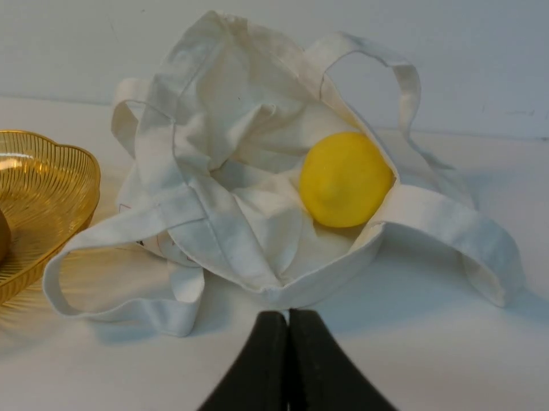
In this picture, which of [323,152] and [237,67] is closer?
[323,152]

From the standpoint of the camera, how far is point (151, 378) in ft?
1.005

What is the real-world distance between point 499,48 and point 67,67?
19.49 inches

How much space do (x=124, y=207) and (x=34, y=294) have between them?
0.289ft

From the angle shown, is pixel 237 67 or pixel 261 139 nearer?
pixel 237 67

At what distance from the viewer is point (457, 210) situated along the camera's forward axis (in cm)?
30.5

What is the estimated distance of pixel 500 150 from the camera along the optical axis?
0.547m

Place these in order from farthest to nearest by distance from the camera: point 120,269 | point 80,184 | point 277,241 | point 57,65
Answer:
1. point 57,65
2. point 80,184
3. point 120,269
4. point 277,241

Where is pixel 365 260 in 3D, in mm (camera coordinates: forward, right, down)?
(371, 65, 40)

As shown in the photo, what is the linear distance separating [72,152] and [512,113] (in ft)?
1.454

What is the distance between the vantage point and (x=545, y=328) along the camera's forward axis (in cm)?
33.8

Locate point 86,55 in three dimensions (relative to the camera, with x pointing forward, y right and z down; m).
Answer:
(0.631, -0.227, -0.181)

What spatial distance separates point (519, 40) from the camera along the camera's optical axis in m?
0.512

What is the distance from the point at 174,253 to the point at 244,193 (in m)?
0.070

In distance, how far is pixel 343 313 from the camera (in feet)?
1.150

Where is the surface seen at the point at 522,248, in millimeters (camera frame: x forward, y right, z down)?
(409, 195, 33)

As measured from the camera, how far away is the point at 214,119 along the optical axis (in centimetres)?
45.0

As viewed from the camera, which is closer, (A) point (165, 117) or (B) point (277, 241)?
(B) point (277, 241)

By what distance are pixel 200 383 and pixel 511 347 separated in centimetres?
19.3

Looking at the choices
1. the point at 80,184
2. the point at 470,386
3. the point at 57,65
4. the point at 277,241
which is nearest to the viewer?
the point at 470,386

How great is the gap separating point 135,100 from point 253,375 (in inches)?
13.37

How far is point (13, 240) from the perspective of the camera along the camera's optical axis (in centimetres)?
41.1

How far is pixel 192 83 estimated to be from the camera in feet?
1.397
